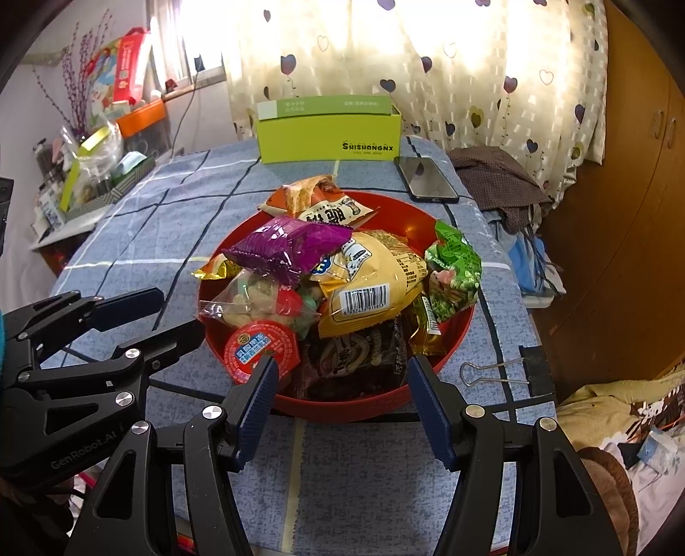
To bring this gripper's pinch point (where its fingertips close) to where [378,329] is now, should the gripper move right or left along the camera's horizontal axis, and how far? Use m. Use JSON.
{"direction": "right", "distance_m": 0.024}

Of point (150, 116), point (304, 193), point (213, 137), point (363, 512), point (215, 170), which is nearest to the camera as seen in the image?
point (363, 512)

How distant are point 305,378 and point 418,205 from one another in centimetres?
27.2

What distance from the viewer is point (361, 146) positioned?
0.432 m

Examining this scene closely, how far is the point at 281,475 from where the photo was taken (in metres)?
0.142

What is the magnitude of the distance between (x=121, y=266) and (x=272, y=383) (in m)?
0.356

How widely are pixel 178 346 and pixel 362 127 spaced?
0.446 metres

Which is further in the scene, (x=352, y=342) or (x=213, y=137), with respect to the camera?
(x=213, y=137)

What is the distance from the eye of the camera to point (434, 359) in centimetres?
18.2

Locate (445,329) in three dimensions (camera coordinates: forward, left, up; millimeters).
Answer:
(193, -81, -30)

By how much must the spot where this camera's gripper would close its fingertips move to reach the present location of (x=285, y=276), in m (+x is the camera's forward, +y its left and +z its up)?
(0.019, 0.033, 0.045)

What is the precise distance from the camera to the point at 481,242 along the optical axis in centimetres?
28.3

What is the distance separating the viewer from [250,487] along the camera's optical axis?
13.4 centimetres

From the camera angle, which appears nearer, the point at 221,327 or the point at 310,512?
the point at 310,512

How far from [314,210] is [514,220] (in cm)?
54.1

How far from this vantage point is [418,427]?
0.531ft

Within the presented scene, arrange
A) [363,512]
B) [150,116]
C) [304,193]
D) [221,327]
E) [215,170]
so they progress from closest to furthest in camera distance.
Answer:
[363,512], [221,327], [304,193], [215,170], [150,116]

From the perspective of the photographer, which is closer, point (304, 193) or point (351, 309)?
point (351, 309)

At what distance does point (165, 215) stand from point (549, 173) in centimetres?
105.5

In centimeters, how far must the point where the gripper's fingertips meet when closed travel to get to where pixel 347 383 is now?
4.7

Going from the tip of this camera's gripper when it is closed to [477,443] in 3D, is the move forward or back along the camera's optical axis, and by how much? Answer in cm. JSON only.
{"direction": "back", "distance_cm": 7.2}

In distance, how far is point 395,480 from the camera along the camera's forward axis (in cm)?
13.8

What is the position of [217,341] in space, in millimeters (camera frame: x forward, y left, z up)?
(161, 84, -34)

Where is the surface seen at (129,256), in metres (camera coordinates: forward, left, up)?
(0.301, 0.322, 0.052)

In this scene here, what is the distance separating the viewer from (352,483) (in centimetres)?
13.8

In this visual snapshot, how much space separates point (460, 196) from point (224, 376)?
15.27 inches

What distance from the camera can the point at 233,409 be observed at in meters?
0.077
